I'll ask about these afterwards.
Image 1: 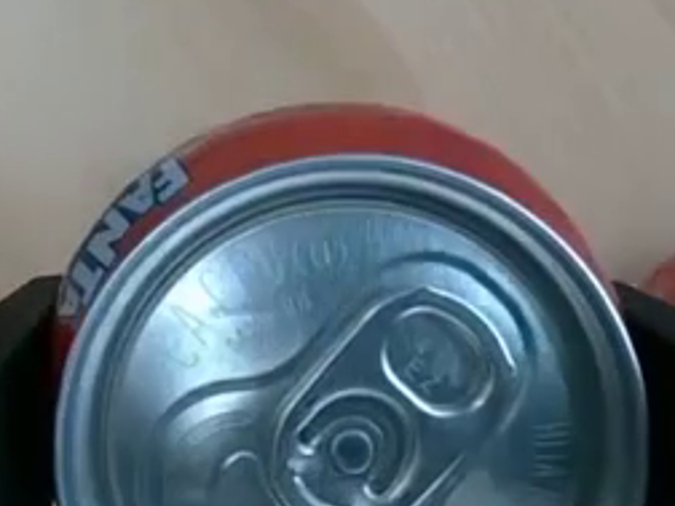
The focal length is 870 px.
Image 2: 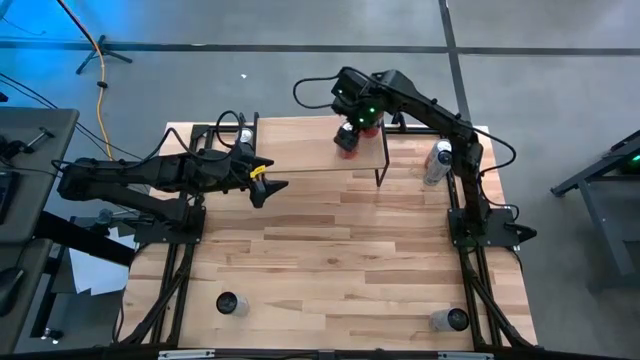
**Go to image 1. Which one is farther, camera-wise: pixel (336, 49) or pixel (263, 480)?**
pixel (336, 49)

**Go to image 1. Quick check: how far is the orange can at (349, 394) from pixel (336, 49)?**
5.1 inches

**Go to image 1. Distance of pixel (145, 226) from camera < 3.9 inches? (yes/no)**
yes

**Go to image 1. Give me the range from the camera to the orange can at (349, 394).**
3.0 inches

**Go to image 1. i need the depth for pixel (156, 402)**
3.0 inches

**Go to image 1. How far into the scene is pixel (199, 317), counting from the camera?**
3.0 inches

